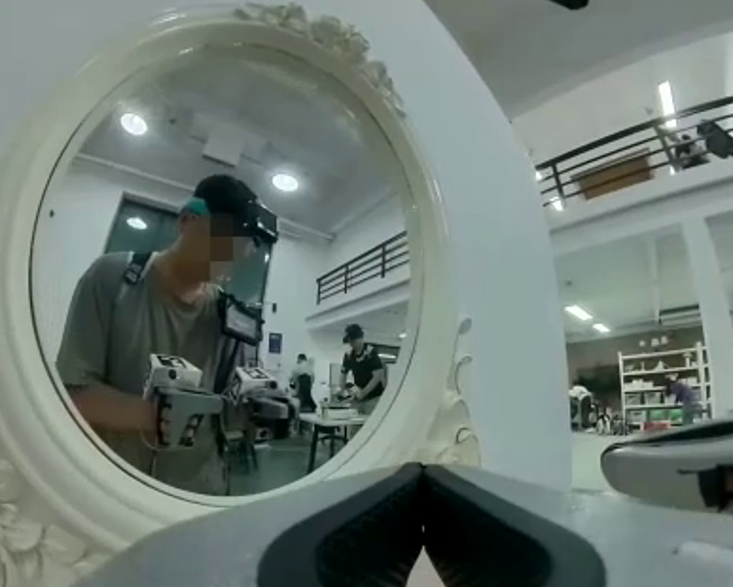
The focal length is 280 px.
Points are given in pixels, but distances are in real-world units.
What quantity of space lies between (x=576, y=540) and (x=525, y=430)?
60.6 cm

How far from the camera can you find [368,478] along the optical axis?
90 millimetres

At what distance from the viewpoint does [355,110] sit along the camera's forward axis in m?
0.438

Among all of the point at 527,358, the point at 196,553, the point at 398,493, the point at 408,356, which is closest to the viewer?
the point at 196,553

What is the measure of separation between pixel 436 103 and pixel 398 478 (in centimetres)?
68.2

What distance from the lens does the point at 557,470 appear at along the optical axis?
61.8cm

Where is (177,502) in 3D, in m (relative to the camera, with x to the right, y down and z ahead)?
(-0.163, 0.161, 0.181)

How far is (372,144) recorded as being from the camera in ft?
1.510

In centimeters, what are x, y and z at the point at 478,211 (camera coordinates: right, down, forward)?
(22.9, -17.9, 56.3)

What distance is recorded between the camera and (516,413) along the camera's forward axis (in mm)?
495

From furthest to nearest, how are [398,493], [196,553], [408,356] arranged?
[408,356], [398,493], [196,553]

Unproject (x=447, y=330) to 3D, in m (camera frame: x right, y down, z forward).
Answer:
(0.115, 0.052, 0.391)

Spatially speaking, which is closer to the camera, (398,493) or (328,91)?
(398,493)

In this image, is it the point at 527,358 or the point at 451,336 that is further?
the point at 527,358

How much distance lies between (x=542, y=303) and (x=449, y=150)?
0.533 m

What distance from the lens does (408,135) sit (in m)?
0.443

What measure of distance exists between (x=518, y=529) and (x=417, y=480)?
0.046 meters

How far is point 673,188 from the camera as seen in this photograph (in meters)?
1.753

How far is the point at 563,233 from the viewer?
2.862 metres

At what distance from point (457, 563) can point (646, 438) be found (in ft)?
0.441

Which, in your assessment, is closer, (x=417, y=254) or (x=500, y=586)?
(x=500, y=586)

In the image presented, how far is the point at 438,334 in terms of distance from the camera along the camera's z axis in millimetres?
388

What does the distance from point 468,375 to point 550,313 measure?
1.925 ft
